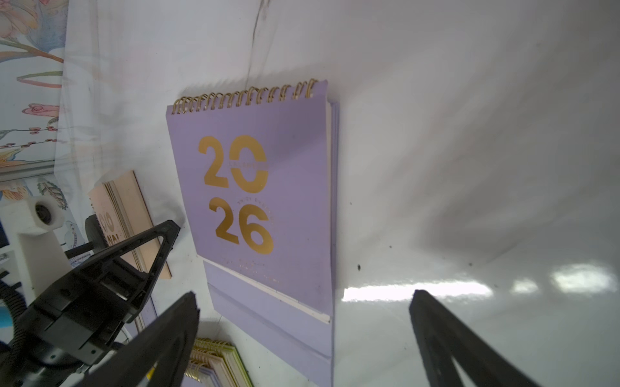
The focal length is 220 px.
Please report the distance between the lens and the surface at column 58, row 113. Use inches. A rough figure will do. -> About 19 in
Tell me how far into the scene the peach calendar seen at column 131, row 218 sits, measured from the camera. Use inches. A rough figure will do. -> About 13 in
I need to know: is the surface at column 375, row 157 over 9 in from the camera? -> No
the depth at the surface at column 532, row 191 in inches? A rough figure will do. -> About 3 in
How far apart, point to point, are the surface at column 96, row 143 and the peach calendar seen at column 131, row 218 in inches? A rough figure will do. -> About 5 in
